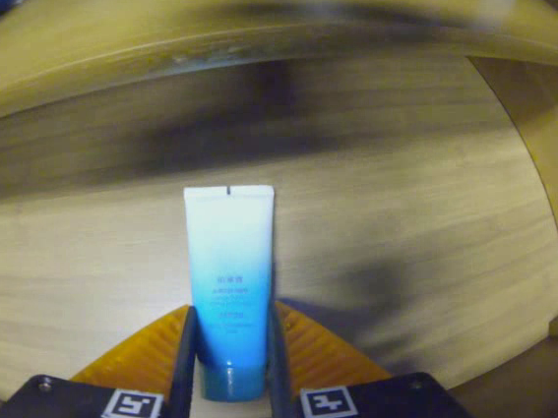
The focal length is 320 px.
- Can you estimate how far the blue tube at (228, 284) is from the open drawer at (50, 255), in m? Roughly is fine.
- 0.12 metres
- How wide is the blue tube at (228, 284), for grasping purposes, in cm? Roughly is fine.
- 4 centimetres
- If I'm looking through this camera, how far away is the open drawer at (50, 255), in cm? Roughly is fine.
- 18 centimetres
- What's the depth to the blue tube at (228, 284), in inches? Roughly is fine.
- 5 inches
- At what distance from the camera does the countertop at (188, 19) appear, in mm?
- 93 millimetres
